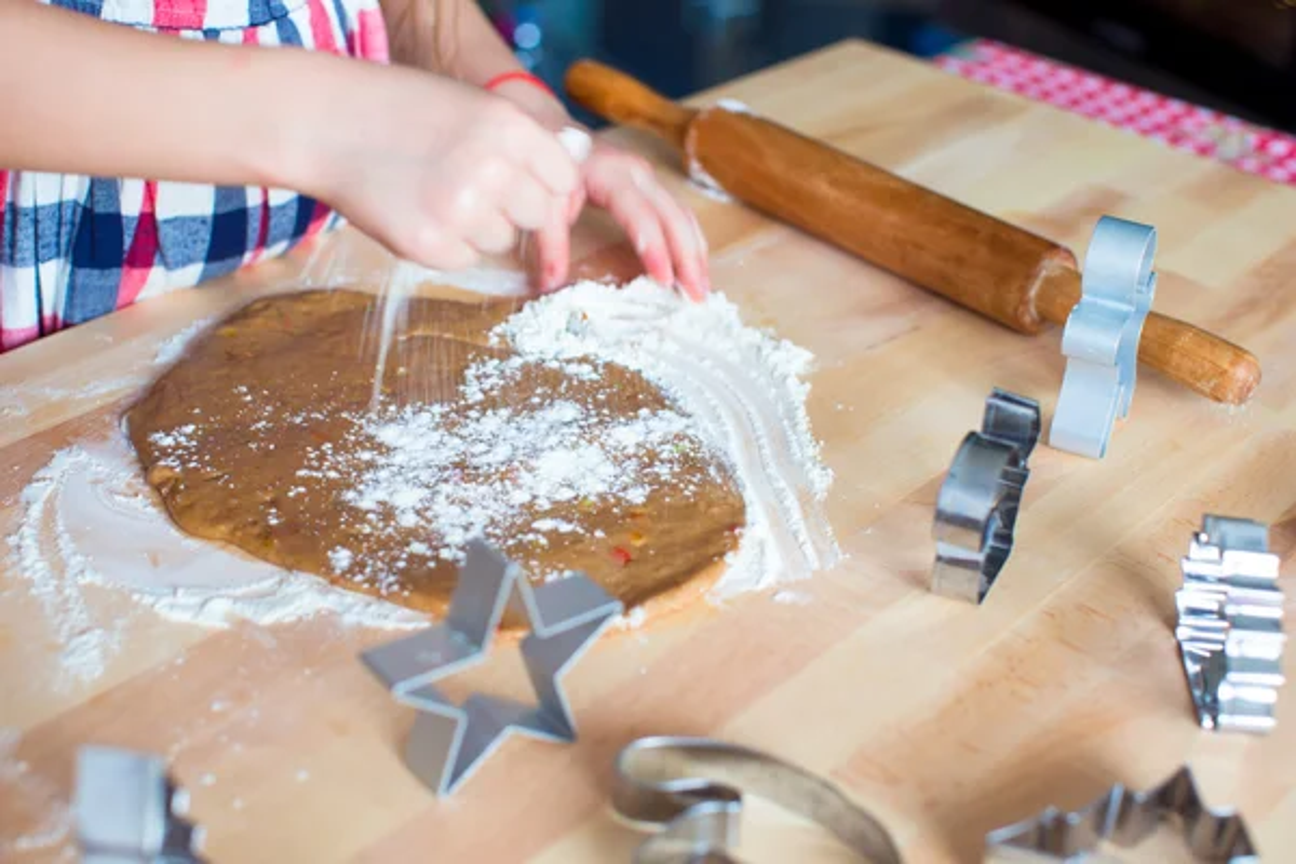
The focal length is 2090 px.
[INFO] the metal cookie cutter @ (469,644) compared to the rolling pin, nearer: metal cookie cutter
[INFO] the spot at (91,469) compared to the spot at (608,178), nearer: spot at (91,469)
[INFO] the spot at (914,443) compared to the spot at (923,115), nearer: spot at (914,443)
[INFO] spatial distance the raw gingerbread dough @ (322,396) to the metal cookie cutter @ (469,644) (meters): 0.196
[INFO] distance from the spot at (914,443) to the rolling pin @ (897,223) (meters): 0.140
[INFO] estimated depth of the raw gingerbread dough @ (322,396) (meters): 0.824
